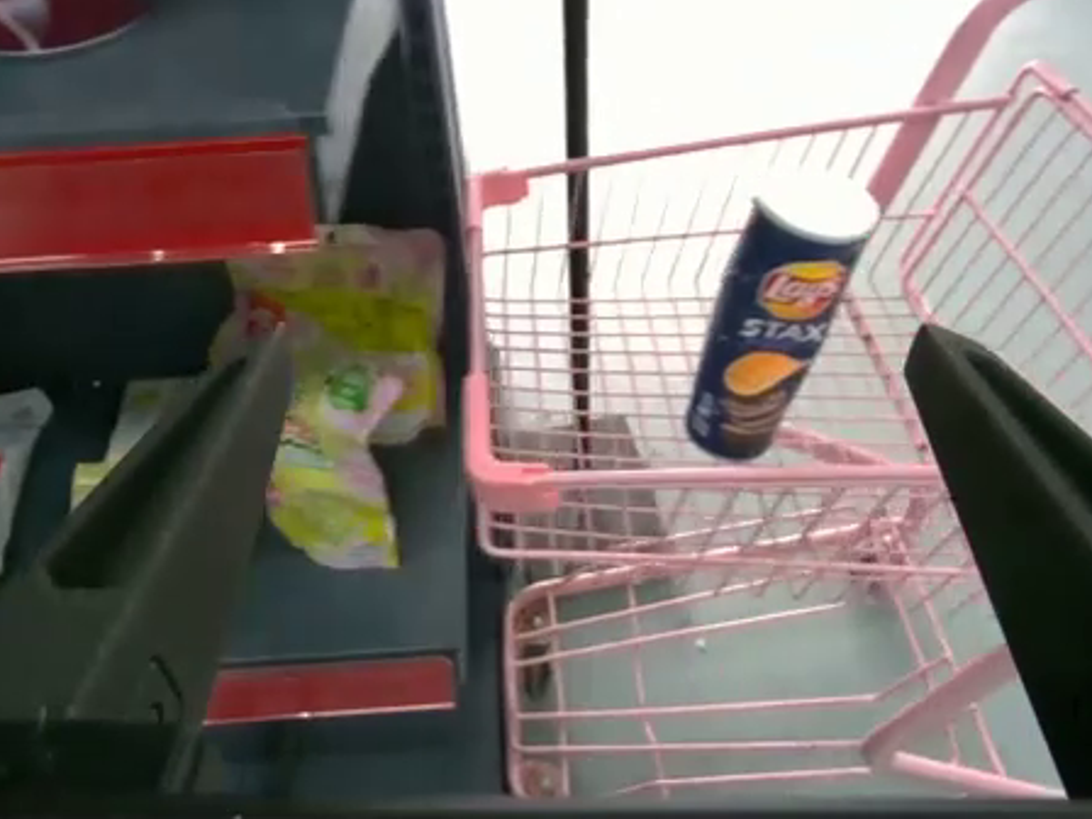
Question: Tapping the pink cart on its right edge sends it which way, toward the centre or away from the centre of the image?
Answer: Toward the centre.

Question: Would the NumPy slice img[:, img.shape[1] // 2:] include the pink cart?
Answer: Yes.

